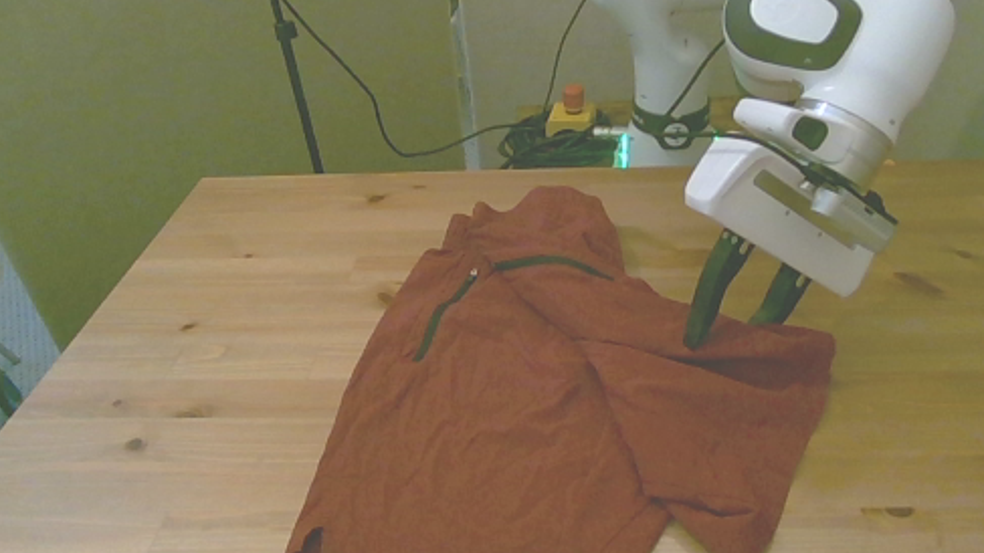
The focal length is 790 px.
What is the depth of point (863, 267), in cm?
69.2
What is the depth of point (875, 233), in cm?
68.5
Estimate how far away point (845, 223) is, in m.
0.671
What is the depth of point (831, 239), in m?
0.666
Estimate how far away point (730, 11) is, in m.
0.656
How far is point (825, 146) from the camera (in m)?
0.610
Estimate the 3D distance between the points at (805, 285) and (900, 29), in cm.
22.1
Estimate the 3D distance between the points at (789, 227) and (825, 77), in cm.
12.3
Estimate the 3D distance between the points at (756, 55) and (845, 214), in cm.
15.4
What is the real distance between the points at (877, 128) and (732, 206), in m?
0.131
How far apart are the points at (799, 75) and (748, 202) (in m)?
0.118
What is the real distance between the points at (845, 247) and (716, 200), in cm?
15.1
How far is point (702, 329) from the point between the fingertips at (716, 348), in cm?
3.7
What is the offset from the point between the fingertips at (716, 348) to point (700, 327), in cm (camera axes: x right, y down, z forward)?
-1.9, -2.1, -2.9
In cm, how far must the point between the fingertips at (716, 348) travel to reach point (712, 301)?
5.4
